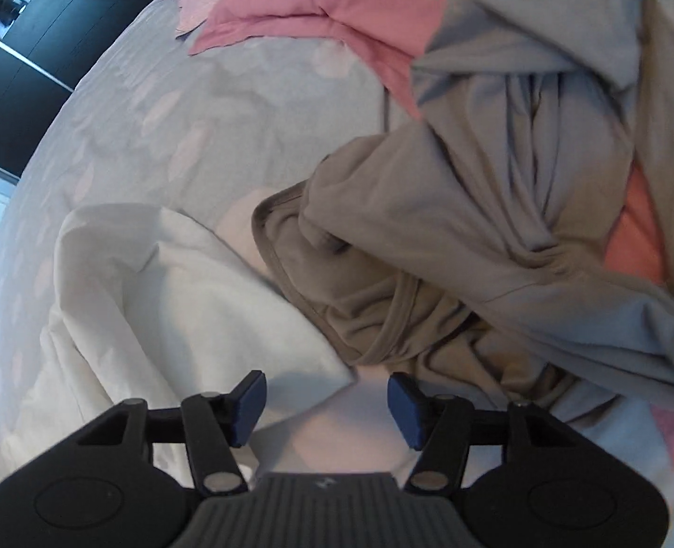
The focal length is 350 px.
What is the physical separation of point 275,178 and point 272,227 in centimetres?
5.6

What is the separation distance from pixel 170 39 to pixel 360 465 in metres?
0.721

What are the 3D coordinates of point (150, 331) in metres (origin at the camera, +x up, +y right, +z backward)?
(-0.033, -0.110, -0.186)

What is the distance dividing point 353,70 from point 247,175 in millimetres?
113

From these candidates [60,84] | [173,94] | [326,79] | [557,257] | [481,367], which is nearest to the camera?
[557,257]

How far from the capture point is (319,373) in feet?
0.542

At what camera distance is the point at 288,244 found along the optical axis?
0.182m

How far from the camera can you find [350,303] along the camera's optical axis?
0.511ft

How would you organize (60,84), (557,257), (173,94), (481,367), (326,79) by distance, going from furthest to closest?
(60,84)
(173,94)
(326,79)
(481,367)
(557,257)

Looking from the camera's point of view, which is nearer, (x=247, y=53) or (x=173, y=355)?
(x=173, y=355)

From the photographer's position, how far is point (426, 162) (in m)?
0.125

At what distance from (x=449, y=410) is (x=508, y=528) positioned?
0.041 metres

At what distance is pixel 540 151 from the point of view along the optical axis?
4.56 inches

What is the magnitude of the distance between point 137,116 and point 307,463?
490mm

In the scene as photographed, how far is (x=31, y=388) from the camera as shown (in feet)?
1.084

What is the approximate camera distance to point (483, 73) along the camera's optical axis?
117 mm

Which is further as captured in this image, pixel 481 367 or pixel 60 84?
pixel 60 84

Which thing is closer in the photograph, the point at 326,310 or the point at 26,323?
the point at 326,310

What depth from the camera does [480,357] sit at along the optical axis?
0.425ft

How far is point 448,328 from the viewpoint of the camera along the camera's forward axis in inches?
5.36

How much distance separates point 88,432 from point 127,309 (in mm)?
146

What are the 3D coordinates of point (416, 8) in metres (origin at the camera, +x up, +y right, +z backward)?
(0.182, 0.055, -0.186)

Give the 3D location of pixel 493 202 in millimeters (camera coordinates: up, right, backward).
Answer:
(26, 56, -116)
